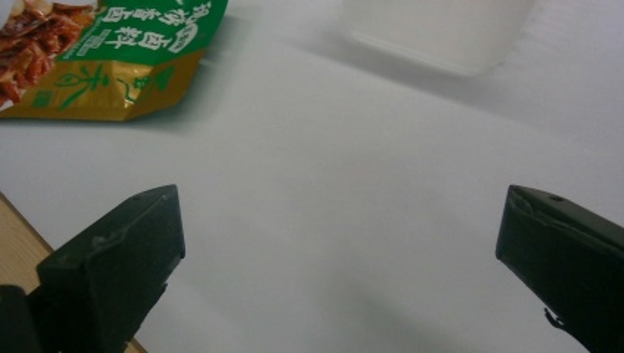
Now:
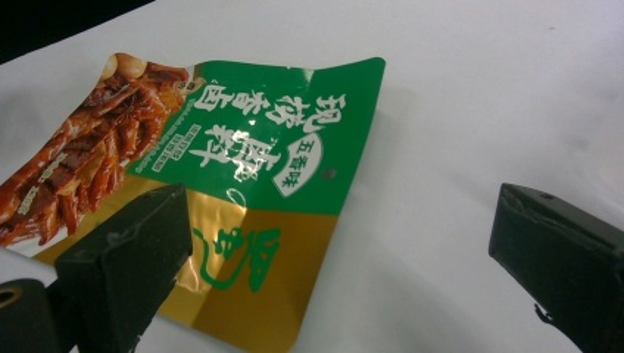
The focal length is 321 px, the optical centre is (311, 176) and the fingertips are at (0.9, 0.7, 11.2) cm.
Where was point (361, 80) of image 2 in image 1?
out of view
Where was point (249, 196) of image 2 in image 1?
[153, 60]
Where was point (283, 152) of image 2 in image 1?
[173, 36]
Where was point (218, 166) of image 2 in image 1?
[128, 47]
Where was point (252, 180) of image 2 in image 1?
[153, 51]
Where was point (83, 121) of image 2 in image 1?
[3, 43]
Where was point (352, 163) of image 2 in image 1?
[213, 28]
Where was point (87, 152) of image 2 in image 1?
[15, 56]
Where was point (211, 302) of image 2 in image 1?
[134, 107]
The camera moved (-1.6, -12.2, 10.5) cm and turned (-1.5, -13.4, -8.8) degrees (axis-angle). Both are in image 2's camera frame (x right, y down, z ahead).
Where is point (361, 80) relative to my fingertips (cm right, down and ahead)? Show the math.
Match in image 1: out of view, so can't triangulate
Depth ≈ 18.0 cm
Right of the camera = (x - centre x) * depth / focal length = (361 - 311) * 18.0 / 321 = 2.8 cm
Down from the camera = (y - centre y) * depth / focal length = (80 - 176) * 18.0 / 321 = -5.4 cm
From the fingertips = (right, down, depth) - fingertips = (2.8, -5.4, 18.0) - (0.9, 0.7, 11.2) = (1.9, -6.1, 6.8) cm
If I closed now, would that point be between the fingertips? no
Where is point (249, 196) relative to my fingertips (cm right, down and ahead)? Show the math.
Match in image 1: (153, 60)
Lens distortion: small
Corrected for the turn = (153, 60) rotated by (1.5, 13.4, 8.8) degrees = (255, 44)
Disparity in y = 44 - 196 = -152 px
Pixels from centre = 44 - 176 = -132 px
Depth = (focal length * move down - pixels from centre * move ahead) / disparity = (321 * (-12.2) - (-132) * 10.5) / (-152) = (-3916.2 - (-1386)) / (-152) = -2530.2 / (-152) = 16.6 cm
Right of the camera = (x - centre x) * depth / focal length = (249 - 311) * 16.6 / 321 = -3.2 cm
Down from the camera = (y - centre y) * depth / focal length = (196 - 176) * 16.6 / 321 = 1.0 cm
From the fingertips = (right, down, depth) - fingertips = (-3.2, 1.0, 16.6) - (0.9, 0.7, 11.2) = (-4.1, 0.3, 5.4) cm
If I closed now, would that point be between the fingertips? no
